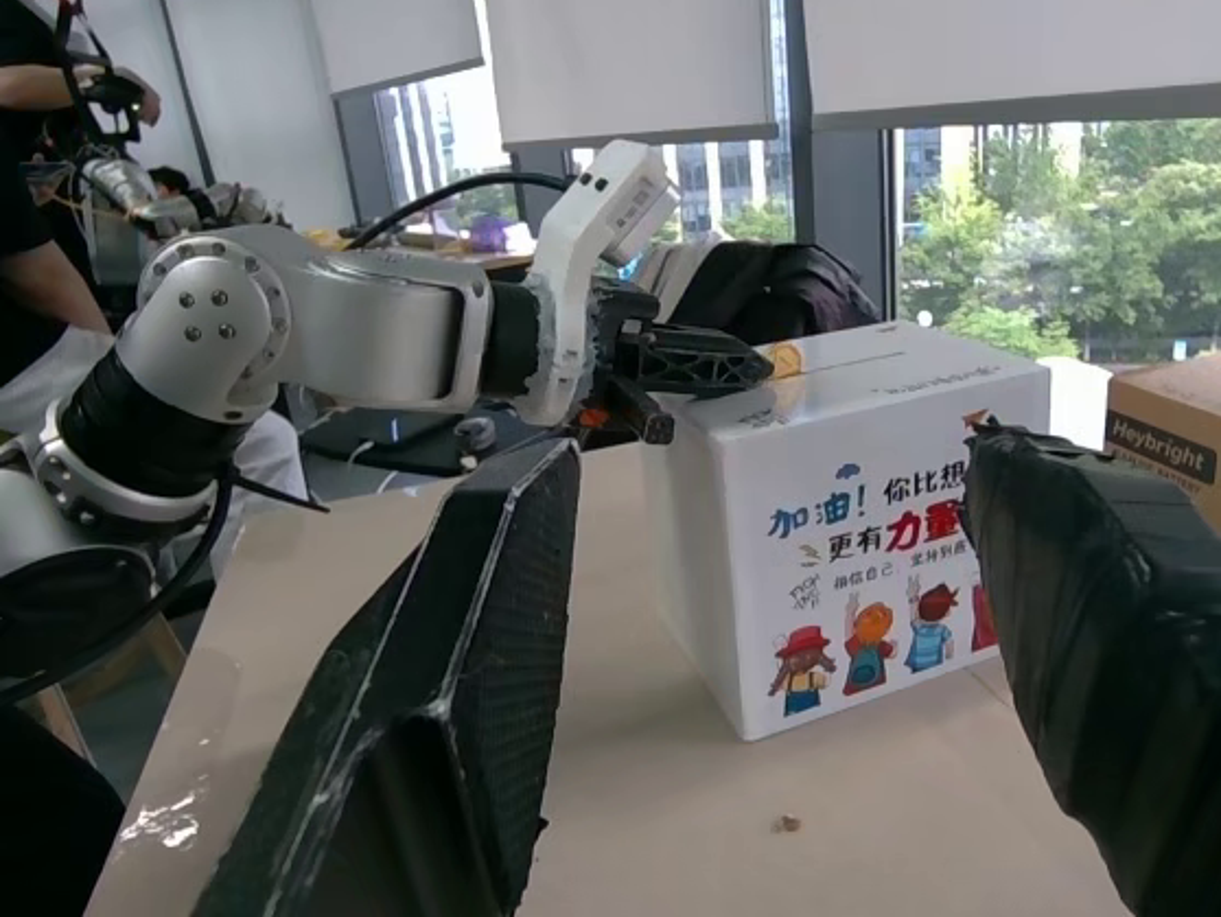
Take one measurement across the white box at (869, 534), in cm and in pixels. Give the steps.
Real size ~ 17.7 cm
Endpoints: (803, 341), (920, 680)
Size in the image = sqrt((920 - 803)**2 + (680 - 341)**2) = 359 px
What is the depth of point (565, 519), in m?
0.10
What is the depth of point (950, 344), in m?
0.43
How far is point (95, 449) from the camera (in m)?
0.31
